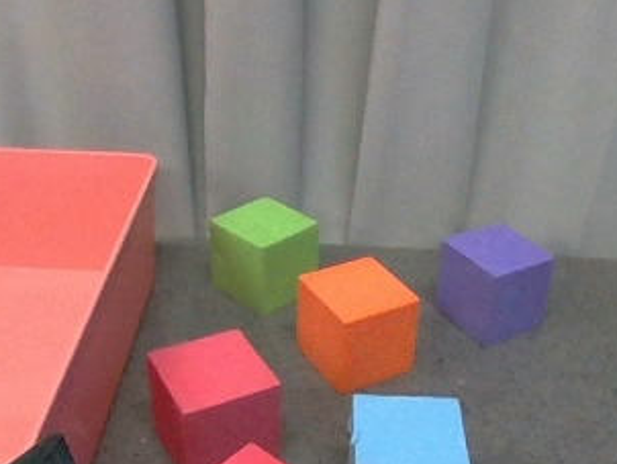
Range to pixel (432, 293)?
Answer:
66.1 cm
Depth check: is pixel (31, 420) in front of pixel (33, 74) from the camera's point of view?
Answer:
yes
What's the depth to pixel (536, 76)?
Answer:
65.7 cm
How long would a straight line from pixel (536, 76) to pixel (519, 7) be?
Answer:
5.5 cm
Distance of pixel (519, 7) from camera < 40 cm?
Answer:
no
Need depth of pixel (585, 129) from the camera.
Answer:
66.2 cm
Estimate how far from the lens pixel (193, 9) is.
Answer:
65.4 cm
